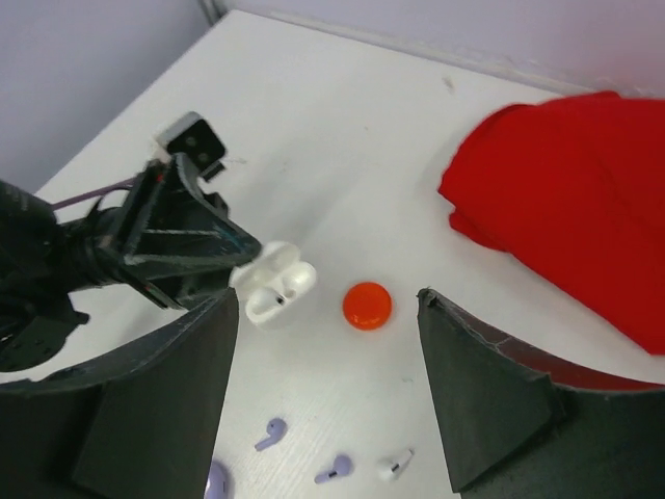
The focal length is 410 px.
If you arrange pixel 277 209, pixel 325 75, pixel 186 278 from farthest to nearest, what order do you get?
pixel 325 75
pixel 277 209
pixel 186 278

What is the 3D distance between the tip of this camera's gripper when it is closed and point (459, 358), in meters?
0.06

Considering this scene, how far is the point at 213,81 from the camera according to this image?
25.29 inches

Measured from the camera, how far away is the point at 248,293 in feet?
0.78

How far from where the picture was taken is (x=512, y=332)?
37.2 cm

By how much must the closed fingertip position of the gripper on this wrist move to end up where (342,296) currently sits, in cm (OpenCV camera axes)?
(1.2, 3.1, 27.3)

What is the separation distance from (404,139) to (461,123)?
0.07m

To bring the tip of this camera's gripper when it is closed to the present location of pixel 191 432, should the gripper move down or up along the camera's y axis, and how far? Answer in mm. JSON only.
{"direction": "down", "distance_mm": 28}

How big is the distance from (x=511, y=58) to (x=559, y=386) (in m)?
0.54

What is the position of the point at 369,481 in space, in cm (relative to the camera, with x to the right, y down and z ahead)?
(3.1, 19.4, 33.8)

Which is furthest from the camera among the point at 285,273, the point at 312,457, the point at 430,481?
the point at 312,457

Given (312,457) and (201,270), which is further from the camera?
(312,457)

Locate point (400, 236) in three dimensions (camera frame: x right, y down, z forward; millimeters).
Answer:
(74, -16, 443)

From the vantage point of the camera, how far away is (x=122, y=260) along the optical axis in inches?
9.49

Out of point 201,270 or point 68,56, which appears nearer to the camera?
point 201,270

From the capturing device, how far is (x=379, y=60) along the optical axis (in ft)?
1.92

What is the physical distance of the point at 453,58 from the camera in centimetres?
54.4

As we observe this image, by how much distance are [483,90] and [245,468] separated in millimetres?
508

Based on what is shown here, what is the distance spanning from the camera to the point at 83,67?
0.63 meters

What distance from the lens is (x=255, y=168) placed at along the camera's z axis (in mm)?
535

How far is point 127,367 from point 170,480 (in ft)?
0.10

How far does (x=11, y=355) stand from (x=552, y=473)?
1.178 feet

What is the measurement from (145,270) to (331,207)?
0.27 meters

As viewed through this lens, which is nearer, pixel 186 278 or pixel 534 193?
pixel 186 278

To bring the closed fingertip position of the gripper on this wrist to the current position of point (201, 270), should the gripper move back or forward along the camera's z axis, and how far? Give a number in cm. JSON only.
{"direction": "forward", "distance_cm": 9.1}

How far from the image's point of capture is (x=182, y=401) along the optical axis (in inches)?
3.66

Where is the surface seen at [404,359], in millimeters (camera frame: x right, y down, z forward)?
(68, 102, 380)
